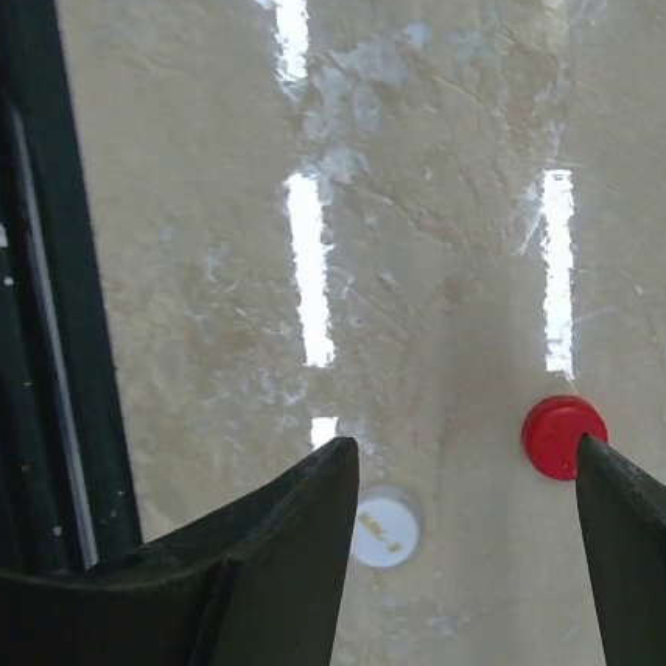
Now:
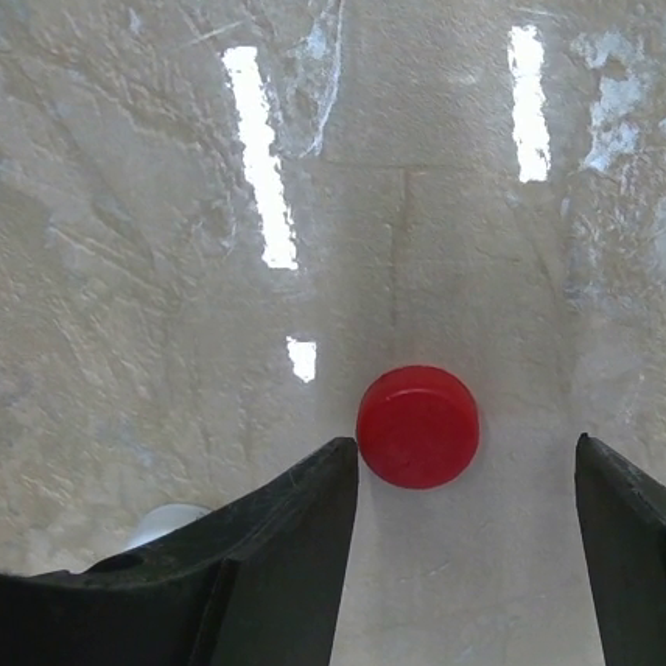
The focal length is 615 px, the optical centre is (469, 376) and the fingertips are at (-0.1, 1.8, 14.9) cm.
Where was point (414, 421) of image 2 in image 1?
[565, 431]
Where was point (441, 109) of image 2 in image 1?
[600, 234]
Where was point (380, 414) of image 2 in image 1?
[544, 424]
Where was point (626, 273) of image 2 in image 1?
out of view
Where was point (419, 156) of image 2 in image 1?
[584, 261]
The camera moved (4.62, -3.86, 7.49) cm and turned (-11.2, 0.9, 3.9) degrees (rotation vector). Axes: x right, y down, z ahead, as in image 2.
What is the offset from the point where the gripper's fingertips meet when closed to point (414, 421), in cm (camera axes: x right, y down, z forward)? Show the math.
In image 1: (565, 431)
Lens distortion: small
Corrected for the turn = (565, 431) rotated by (11.2, -0.9, -3.9) degrees = (555, 304)
Shift in x = 555 - 414 = 141 px
Pixels from centre = 555 - 469 = 86 px
Depth = (focal length · move right - pixels from centre · move ahead) / shift = (615 · 4.62 - 86 · 7.49) / 141 = (2841.3 - 644.14) / 141 = 2197.16 / 141 = 15.6 cm
Right of the camera = (x - centre x) · depth / focal length = (414 - 469) · 15.6 / 615 = -1.4 cm
Down from the camera = (y - centre y) · depth / focal length = (421 - 376) · 15.6 / 615 = 1.1 cm
Offset = (right, down, depth) - fingertips = (-1.4, 1.1, 15.6) - (-0.1, 1.8, 14.9) = (-1.3, -0.7, 0.7) cm
Would closing now pinch that exact spot? maybe
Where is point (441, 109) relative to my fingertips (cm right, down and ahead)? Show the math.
In image 1: (600, 234)
Lens distortion: small
Corrected for the turn = (600, 234) rotated by (11.2, -0.9, -3.9) degrees = (584, 91)
Shift in x = 584 - 441 = 143 px
Pixels from centre = 584 - 469 = 115 px
Depth = (focal length · move right - pixels from centre · move ahead) / shift = (615 · 4.62 - 115 · 7.49) / 143 = (2841.3 - 861.35) / 143 = 1979.95 / 143 = 13.8 cm
Right of the camera = (x - centre x) · depth / focal length = (441 - 469) · 13.8 / 615 = -0.6 cm
Down from the camera = (y - centre y) · depth / focal length = (109 - 376) · 13.8 / 615 = -6.0 cm
Offset = (right, down, depth) - fingertips = (-0.6, -6.0, 13.8) - (-0.1, 1.8, 14.9) = (-0.5, -7.8, -1.1) cm
Would closing now pinch that exact spot? no
